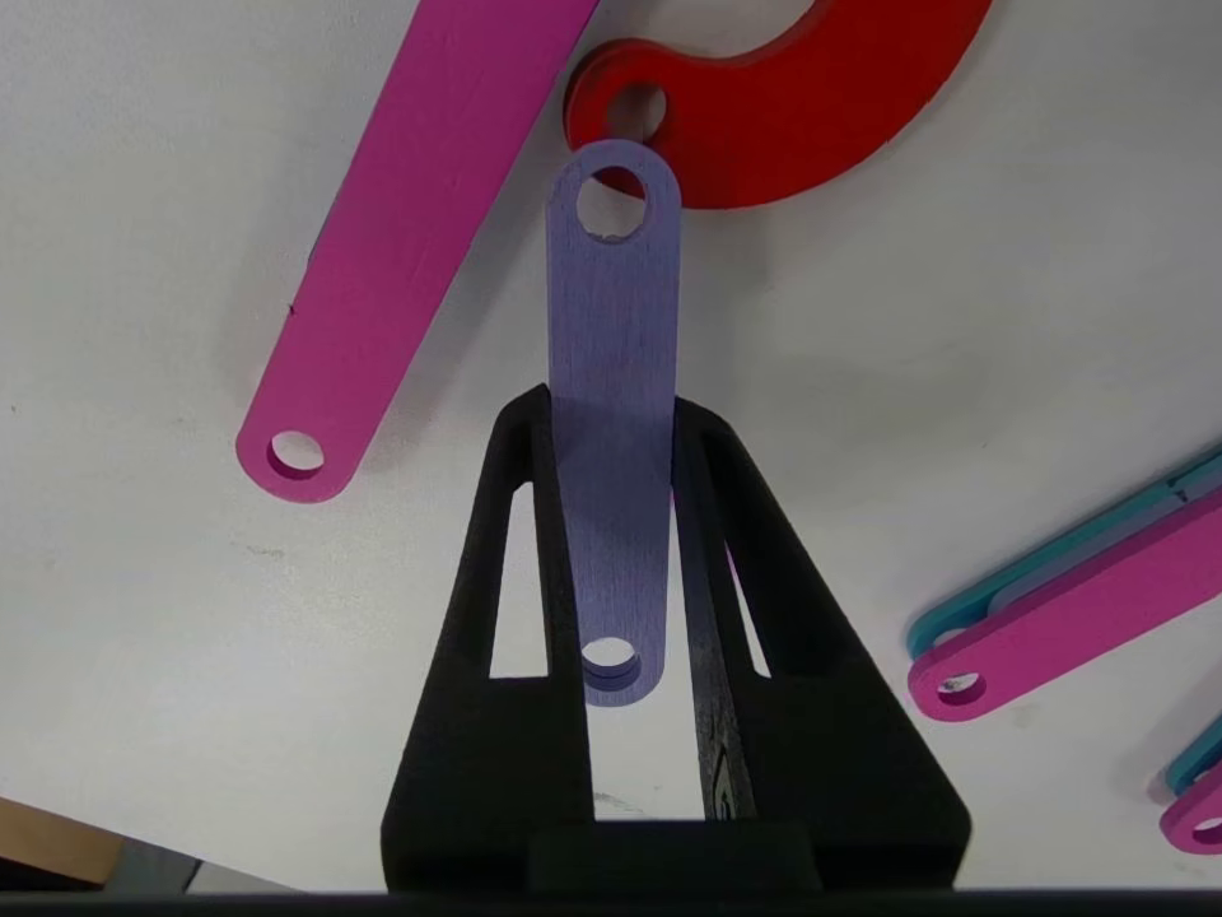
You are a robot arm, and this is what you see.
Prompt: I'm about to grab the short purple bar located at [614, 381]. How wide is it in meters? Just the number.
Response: 0.017

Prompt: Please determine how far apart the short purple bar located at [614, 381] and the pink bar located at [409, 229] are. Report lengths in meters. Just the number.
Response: 0.037

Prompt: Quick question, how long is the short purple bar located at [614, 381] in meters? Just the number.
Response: 0.088

